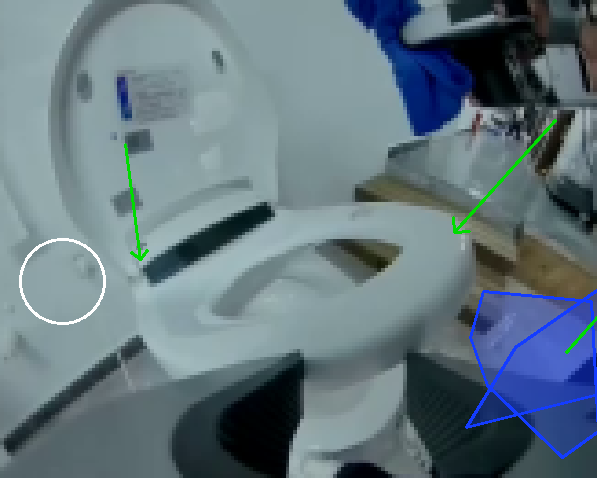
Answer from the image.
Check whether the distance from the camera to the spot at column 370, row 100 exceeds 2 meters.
no
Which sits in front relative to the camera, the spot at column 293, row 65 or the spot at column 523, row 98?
the spot at column 523, row 98
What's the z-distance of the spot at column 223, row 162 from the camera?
0.493 meters
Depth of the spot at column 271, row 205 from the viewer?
0.583 meters
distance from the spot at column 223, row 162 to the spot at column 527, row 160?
3.532 meters
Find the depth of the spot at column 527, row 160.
1.853 meters
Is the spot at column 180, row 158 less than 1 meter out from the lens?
yes
